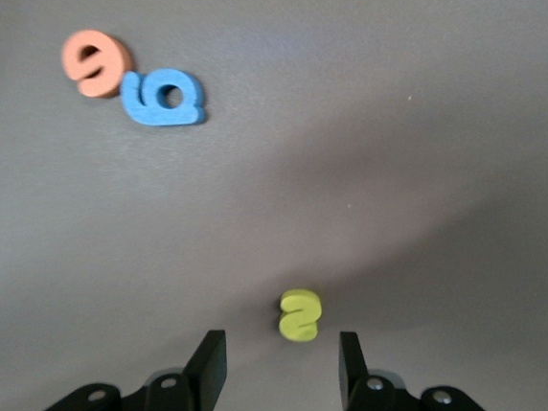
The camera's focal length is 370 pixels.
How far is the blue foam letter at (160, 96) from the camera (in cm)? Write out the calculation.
Actual size: about 3.5 cm
Opposite edges: (122, 99), (203, 94)
Size in pixels = sqrt((203 - 122)^2 + (99 - 94)^2) = 81 px
Depth = focal length * actual size / size in pixels = 370 * 3.5 / 81 = 16.0 cm
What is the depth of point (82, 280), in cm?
18.8
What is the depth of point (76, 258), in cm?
18.6
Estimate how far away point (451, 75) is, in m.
0.164
